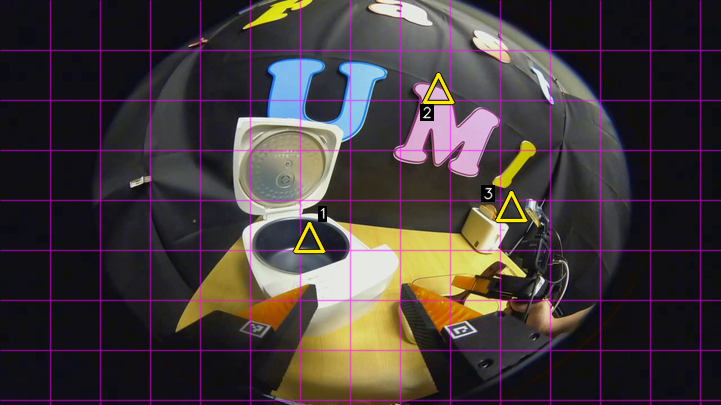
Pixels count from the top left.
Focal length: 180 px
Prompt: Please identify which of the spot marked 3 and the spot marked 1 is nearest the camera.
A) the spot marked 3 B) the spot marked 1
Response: B) the spot marked 1

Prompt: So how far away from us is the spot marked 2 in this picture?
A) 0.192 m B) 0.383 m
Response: B) 0.383 m

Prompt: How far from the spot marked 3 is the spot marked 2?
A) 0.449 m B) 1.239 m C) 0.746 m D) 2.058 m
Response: C) 0.746 m

